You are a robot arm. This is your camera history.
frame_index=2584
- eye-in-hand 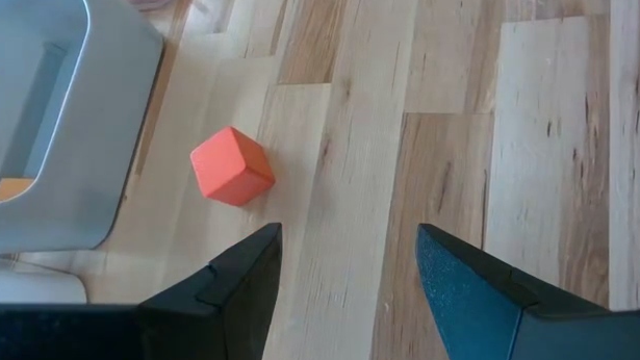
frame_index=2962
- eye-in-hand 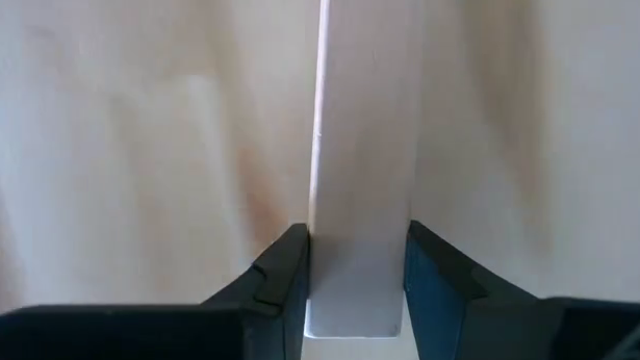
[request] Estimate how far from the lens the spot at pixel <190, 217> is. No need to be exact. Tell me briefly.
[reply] About 0.13 meters.
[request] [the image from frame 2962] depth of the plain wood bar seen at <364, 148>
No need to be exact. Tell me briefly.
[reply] About 0.09 meters from the camera.
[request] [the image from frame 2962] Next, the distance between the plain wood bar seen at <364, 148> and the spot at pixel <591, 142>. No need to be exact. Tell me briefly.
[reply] approx 0.10 meters
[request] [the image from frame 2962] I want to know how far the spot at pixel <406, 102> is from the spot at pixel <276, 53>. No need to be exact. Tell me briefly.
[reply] Somewhere around 0.06 meters.
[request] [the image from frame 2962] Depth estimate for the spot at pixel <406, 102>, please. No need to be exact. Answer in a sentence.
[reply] It's roughly 0.09 meters from the lens.
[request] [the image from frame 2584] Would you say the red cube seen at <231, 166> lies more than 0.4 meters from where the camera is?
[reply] No.
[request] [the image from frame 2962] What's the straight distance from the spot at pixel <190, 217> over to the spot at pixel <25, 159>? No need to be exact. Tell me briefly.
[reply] 0.07 meters
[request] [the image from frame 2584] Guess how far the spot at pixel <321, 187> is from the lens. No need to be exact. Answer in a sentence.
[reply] It's 0.19 meters away.
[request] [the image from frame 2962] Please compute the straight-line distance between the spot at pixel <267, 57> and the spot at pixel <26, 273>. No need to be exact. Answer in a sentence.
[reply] It's about 0.12 meters.
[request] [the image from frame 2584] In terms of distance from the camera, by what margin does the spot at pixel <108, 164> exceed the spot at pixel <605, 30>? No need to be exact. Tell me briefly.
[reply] Just about 0.08 meters.
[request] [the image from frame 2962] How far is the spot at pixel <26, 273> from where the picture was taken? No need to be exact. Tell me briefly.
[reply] Roughly 0.13 meters.
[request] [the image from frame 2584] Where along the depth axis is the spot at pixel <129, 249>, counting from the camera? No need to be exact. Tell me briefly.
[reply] 0.23 meters.
